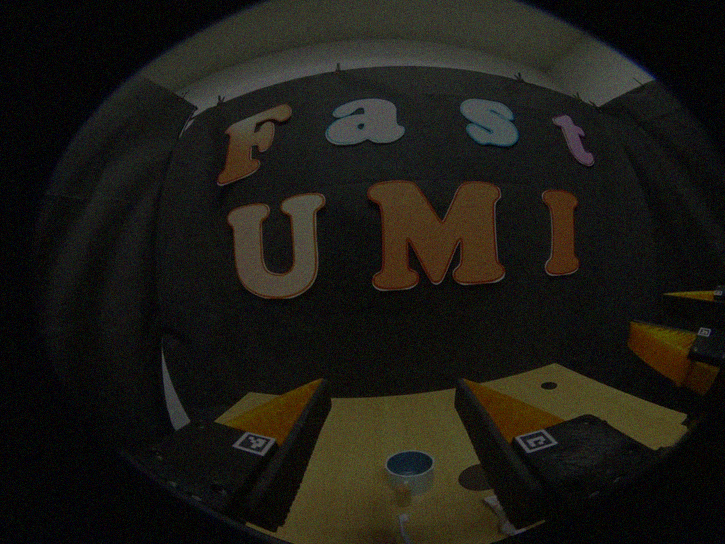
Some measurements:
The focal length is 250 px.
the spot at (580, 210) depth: 66.1 centimetres
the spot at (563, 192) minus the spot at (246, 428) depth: 58.1 centimetres
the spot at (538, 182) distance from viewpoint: 65.6 centimetres
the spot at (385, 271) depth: 68.5 centimetres
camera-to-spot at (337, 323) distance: 71.9 centimetres
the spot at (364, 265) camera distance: 70.7 centimetres
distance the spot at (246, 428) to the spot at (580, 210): 119.2 centimetres
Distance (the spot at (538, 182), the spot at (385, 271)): 70.1 centimetres
